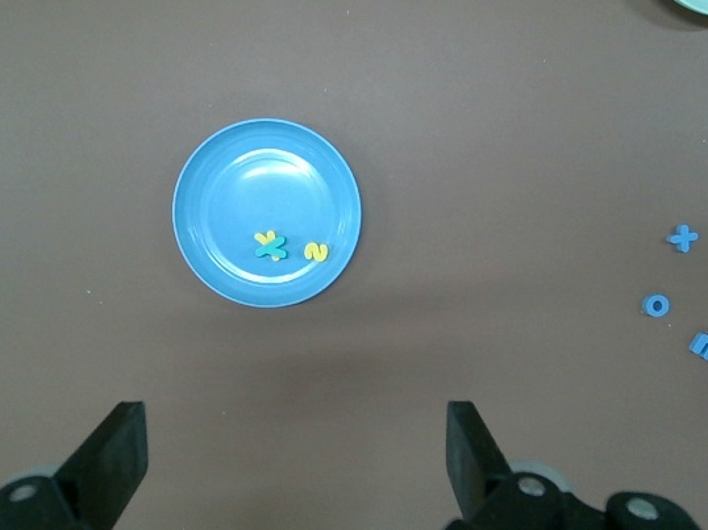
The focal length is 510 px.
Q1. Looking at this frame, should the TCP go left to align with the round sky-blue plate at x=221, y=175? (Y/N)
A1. Y

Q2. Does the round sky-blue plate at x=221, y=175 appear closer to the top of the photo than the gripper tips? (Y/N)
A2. Y

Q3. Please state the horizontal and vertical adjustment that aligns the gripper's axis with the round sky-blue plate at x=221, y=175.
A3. left 10.6 centimetres / up 7.6 centimetres

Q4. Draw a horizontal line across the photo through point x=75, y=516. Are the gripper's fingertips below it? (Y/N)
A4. N

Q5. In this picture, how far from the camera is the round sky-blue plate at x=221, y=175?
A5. 54.4 centimetres

